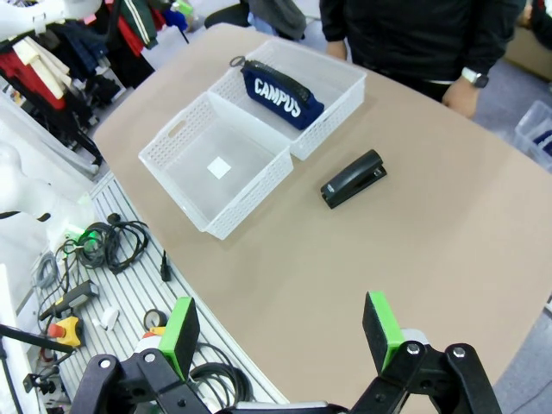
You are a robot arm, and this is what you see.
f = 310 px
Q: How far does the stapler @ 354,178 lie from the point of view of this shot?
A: approx. 50 cm
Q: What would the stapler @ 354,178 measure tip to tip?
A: approx. 12 cm
